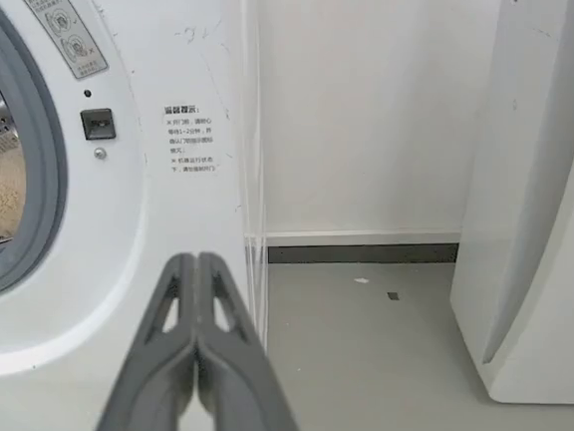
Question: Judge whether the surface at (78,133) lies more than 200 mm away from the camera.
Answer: Yes.

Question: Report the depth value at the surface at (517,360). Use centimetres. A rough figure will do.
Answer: Around 66 cm.

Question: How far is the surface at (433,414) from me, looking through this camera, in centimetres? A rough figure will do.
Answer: Around 70 cm.

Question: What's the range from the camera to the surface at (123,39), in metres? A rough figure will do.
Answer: Around 0.29 m.

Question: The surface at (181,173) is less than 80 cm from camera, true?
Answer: Yes.

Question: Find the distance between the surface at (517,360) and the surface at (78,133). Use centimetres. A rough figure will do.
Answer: Around 59 cm.

